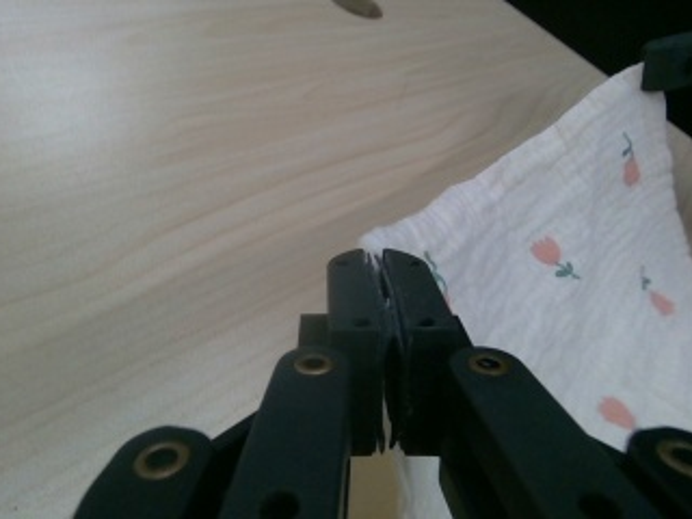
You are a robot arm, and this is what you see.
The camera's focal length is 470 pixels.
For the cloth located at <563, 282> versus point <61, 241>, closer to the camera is point <61, 241>.
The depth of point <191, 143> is 21 cm.
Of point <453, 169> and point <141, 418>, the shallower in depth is point <141, 418>.
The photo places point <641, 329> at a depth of 25 cm.
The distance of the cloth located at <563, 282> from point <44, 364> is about 23 cm.
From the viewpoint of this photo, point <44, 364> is 13 cm away.
